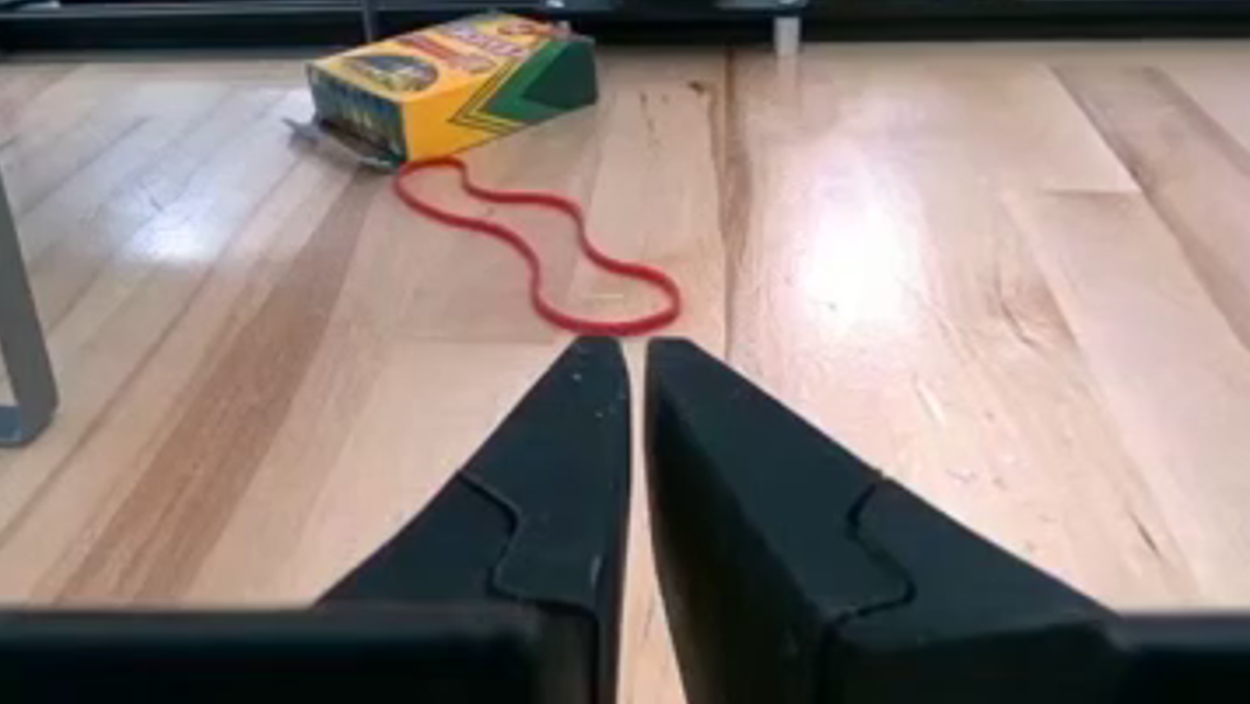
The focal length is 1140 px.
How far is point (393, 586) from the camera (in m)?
0.062
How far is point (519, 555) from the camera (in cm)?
6.5
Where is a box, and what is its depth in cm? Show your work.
Location: (435, 89)
Edge pixels: (319, 122), (590, 51)
Size in the image = √((590 - 319)² + (122 - 51)²) = 280 px
Actual size ≈ 11.5 cm
Distance from the camera = focal length · actual size / size in the image = 1140 · 11.5 / 280 = 46.8 cm
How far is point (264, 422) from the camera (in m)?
0.291
